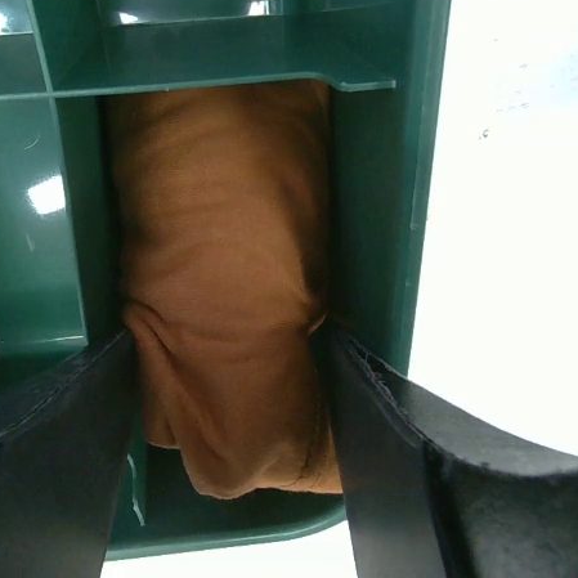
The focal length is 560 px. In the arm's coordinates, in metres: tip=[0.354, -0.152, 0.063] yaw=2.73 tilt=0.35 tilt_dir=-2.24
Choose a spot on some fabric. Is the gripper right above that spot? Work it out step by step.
Fabric: at (218, 149)
Where the gripper would land: (228, 339)
Gap right in the picture ≈ -0.001 m
Gap up in the picture ≈ 0.051 m
Picture right, in the arm's axes = (cos(yaw), sin(yaw)) = (cos(2.73), sin(2.73)) = (-0.916, 0.400)
Picture up, in the arm's axes = (-sin(yaw), cos(yaw)) = (-0.400, -0.916)
Move = gap right · picture right + gap up · picture up = -0.001 · (-0.916, 0.400) + 0.051 · (-0.400, -0.916) = (-0.019, -0.047) m
Target = tip + move = (0.354, -0.152) + (-0.019, -0.047) = (0.335, -0.199) m
Length of the move = √((-0.019)² + (-0.047)²) = 0.051 m
Lined up (within 0.02 m)? 0.051 ≥ 0.02, so no
